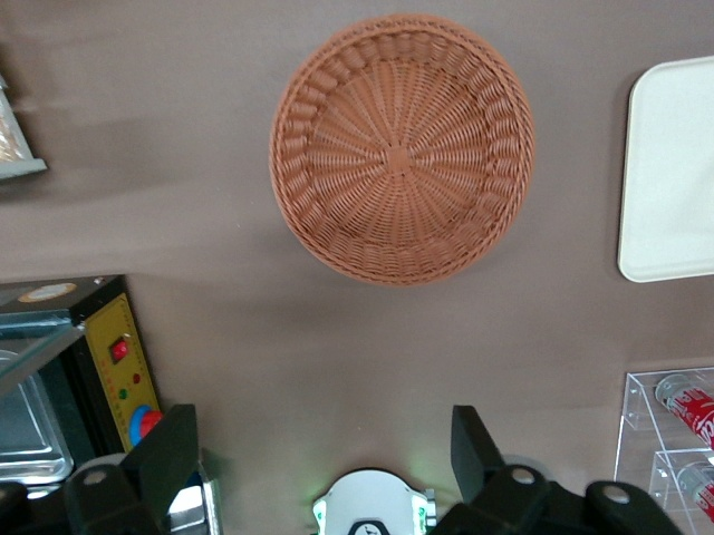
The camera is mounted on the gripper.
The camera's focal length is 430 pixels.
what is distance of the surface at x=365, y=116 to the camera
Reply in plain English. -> In this image, the depth of the surface at x=365, y=116 is roughly 50.4 centimeters.
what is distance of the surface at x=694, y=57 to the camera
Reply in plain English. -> In this image, the depth of the surface at x=694, y=57 is roughly 48.9 centimeters.
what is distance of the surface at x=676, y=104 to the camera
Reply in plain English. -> In this image, the depth of the surface at x=676, y=104 is roughly 50.4 centimeters.
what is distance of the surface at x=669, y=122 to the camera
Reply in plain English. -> In this image, the depth of the surface at x=669, y=122 is roughly 51.0 centimeters.
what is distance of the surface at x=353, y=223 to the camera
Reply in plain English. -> In this image, the depth of the surface at x=353, y=223 is roughly 54.7 centimeters.
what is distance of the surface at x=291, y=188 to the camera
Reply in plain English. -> In this image, the depth of the surface at x=291, y=188 is roughly 50.3 centimeters.
